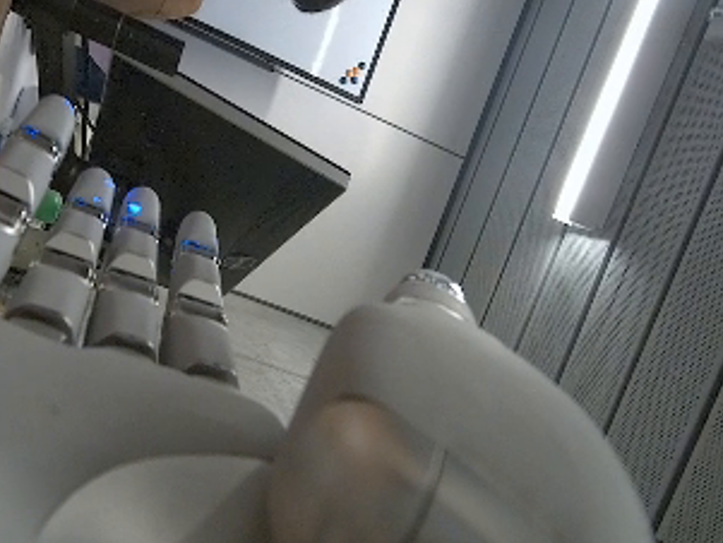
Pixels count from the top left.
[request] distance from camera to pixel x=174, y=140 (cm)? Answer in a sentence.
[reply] From the viewpoint of this photo, pixel x=174, y=140 is 74.0cm away.
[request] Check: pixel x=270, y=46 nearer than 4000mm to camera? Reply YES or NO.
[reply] YES
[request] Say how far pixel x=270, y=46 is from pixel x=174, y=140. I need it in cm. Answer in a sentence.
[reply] Between pixel x=270, y=46 and pixel x=174, y=140, the distance is 129.9cm.
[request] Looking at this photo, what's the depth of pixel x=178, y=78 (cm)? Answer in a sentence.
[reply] Relative to the camera, pixel x=178, y=78 sits at a depth of 67.1cm.
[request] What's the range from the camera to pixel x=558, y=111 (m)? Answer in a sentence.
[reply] The camera is separated from pixel x=558, y=111 by 2.180m.
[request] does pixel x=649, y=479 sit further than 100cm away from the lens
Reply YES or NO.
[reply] YES
